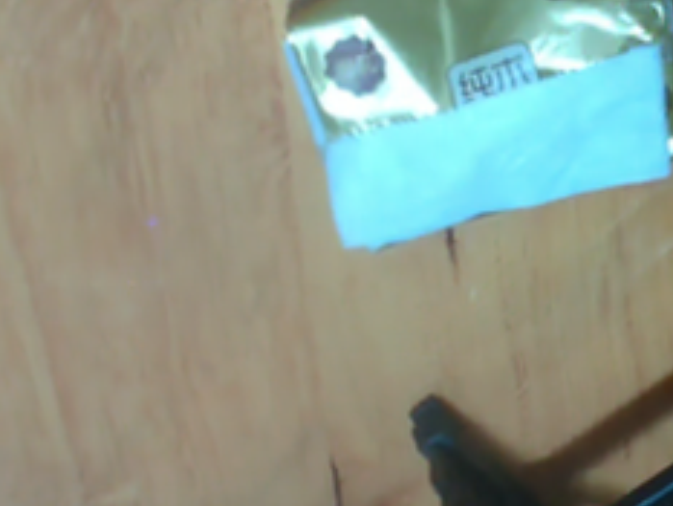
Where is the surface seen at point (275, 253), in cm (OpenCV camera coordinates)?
(-2.3, 0.0, 51.7)

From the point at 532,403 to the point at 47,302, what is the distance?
198mm

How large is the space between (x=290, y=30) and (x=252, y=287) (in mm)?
136

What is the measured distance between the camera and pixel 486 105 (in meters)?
0.417

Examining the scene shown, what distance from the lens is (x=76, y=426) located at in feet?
1.838

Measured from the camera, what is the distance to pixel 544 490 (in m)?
0.576

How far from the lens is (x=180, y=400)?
1.815ft

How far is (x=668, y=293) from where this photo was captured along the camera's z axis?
1.715 ft

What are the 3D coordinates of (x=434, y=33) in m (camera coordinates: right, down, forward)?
(0.031, -0.069, 0.414)

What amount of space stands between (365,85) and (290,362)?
159mm

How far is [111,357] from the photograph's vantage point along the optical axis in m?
0.543

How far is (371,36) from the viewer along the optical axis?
16.38 inches

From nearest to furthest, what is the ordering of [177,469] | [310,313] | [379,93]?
[379,93] < [310,313] < [177,469]

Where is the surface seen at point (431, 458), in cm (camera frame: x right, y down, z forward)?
(3.8, 8.3, 53.0)

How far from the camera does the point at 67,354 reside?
1.780ft

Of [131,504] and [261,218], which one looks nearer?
[261,218]

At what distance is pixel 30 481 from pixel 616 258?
0.260 m

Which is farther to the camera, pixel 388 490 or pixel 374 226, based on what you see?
pixel 388 490

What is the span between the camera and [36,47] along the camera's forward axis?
478 mm

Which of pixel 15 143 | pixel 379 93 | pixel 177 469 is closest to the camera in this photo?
pixel 379 93

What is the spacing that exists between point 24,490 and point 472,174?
0.256 meters

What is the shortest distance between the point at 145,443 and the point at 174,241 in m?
0.098

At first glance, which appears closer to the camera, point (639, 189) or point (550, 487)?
point (639, 189)
